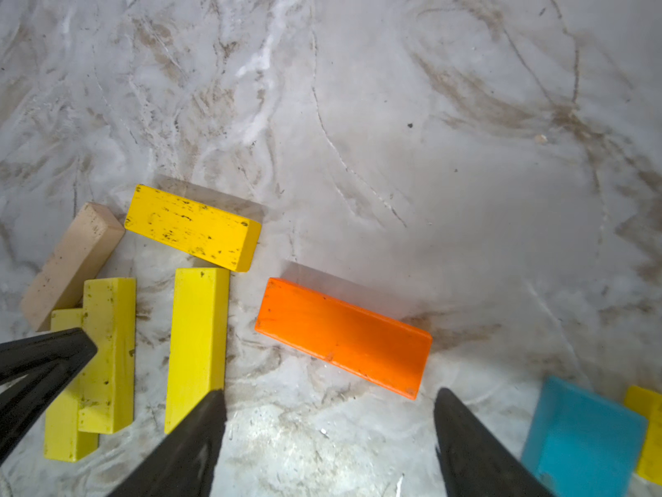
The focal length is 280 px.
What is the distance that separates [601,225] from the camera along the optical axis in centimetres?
13.0

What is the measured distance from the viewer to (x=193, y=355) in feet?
0.53

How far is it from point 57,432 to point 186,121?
0.693 ft

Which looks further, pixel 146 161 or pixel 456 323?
pixel 146 161

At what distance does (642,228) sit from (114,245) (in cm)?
30.7

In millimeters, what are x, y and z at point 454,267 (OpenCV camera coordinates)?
(64, 9, 144)

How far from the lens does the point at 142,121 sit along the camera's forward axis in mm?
208

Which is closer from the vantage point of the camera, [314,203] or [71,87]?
[314,203]

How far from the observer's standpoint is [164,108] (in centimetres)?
20.3

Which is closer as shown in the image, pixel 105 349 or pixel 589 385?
pixel 589 385

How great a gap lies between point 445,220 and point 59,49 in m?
0.34

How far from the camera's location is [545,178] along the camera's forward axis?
138mm

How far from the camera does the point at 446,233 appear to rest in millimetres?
147

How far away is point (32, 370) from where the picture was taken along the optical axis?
14.4cm

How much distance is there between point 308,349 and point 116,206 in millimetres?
179

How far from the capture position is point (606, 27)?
0.14 meters

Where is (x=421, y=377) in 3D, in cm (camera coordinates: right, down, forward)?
(4.3, 5.6, 13.1)

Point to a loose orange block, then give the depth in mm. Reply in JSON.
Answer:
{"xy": [343, 335], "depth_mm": 142}
